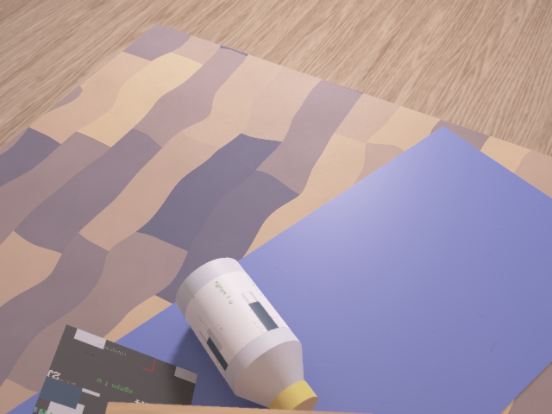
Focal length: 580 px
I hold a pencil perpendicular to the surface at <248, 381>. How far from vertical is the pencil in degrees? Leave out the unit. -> 59
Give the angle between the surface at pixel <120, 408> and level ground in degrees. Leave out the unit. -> 0
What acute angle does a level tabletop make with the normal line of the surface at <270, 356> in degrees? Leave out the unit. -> 58
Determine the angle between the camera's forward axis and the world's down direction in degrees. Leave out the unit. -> 40
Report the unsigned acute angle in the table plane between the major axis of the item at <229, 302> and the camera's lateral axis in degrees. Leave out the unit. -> 56
